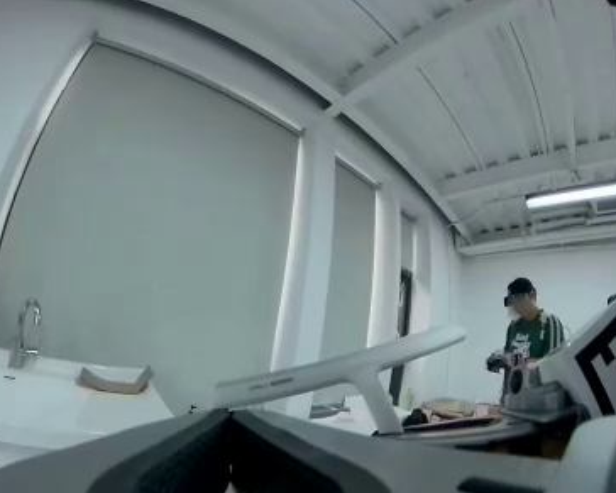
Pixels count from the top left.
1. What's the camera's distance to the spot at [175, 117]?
1.31 meters
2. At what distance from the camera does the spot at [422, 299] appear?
2.71 meters
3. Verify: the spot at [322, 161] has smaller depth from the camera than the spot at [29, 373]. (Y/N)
N
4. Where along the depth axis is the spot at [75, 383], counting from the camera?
0.56 meters
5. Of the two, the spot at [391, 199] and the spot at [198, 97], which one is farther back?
The spot at [391, 199]
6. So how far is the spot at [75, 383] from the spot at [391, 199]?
2.68 meters
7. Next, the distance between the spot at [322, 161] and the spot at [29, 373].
2.02 meters
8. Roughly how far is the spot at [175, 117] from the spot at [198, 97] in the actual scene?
0.26 meters
